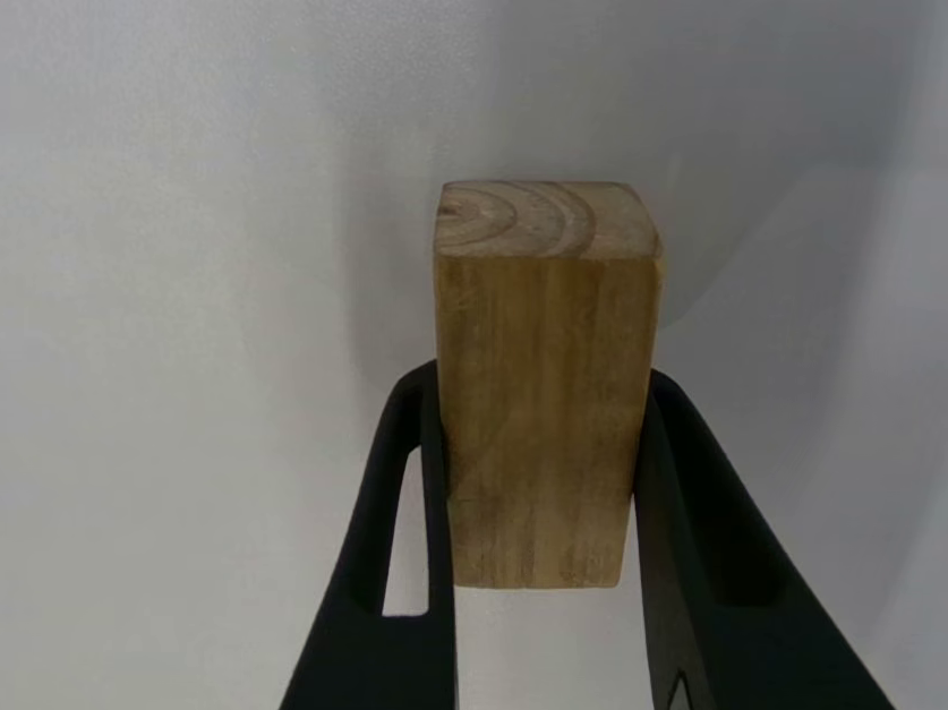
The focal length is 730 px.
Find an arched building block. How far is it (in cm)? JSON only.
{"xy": [545, 384], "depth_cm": 10.1}
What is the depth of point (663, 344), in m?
0.13
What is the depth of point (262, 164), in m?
0.12
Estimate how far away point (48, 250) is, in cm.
13.2
